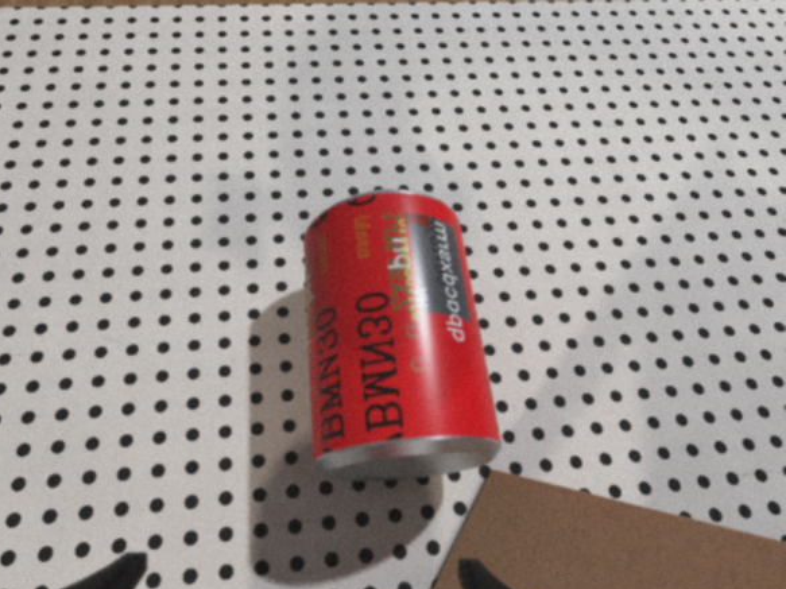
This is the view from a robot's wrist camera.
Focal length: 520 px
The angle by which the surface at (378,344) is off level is 18 deg.
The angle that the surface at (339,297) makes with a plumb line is 49 deg.
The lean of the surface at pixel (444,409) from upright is 77 deg.
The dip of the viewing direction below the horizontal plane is 62 deg.
